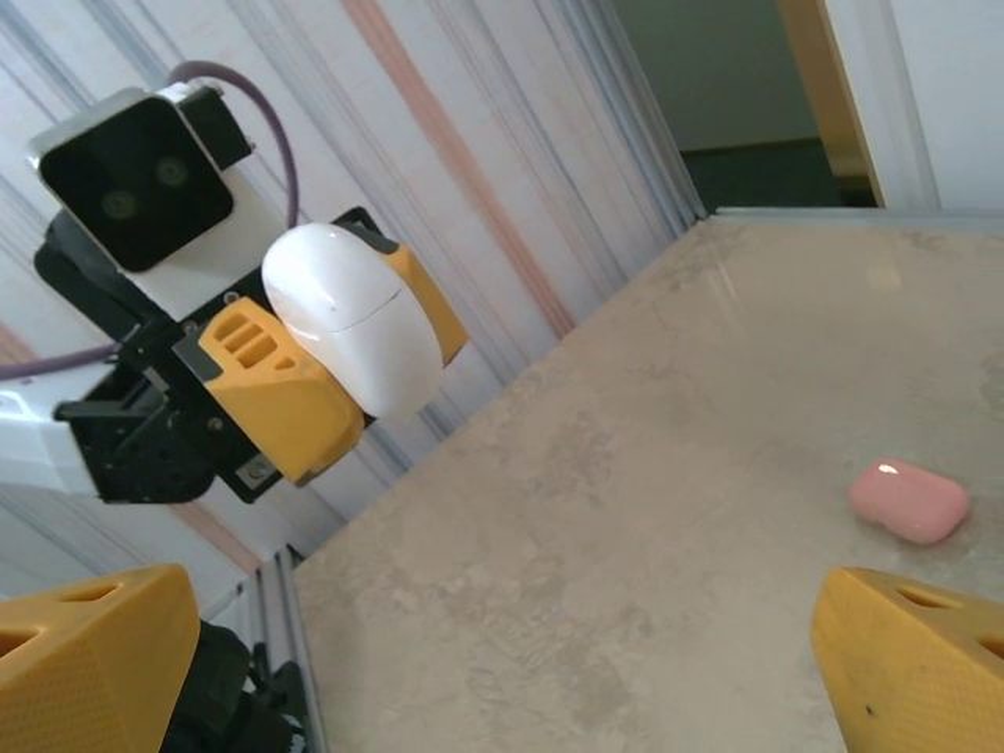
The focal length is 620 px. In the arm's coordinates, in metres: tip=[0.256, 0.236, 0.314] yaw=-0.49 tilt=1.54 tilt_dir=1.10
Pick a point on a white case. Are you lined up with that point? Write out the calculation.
White case: pixel (355, 312)
Spot straight below the gripper: below the picture
Error right in the picture ≈ -0.011 m
Error up in the picture ≈ 0.048 m
Picture right, in the arm's axes = (cos(yaw), sin(yaw)) = (cos(-0.49), sin(-0.49)) = (0.882, -0.471)
Picture up, in the arm's axes = (-sin(yaw), cos(yaw)) = (0.471, 0.882)
Move = error right × picture right + error up × picture up = -0.011 × (0.882, -0.471) + 0.048 × (0.471, 0.882) = (0.013, 0.048) m
New position = tip + move = (0.256, 0.236) + (0.013, 0.048) = (0.269, 0.284) m
Length of the move = √(0.013² + 0.048²) = 0.050 m
Lined up (within 0.02 m)? 0.050 ≥ 0.02, so no
